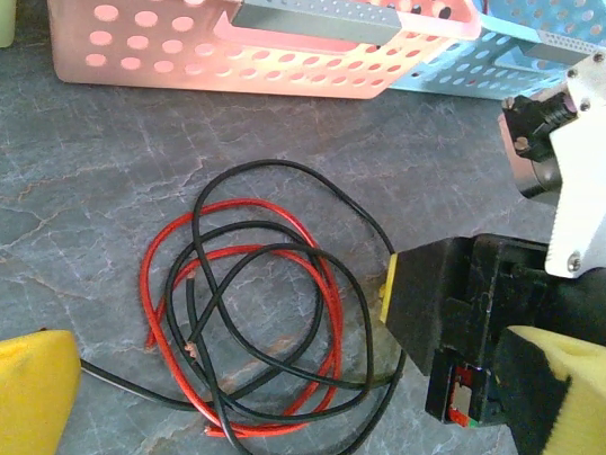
Operator: To line up sideways with the blue basket seen at (550, 17), should the gripper move to the left or to the right?
Robot: right
Operator: Assess: does a 60 centimetres forward motion of the gripper take the fingertips past the blue basket seen at (550, 17)?
Robot: yes
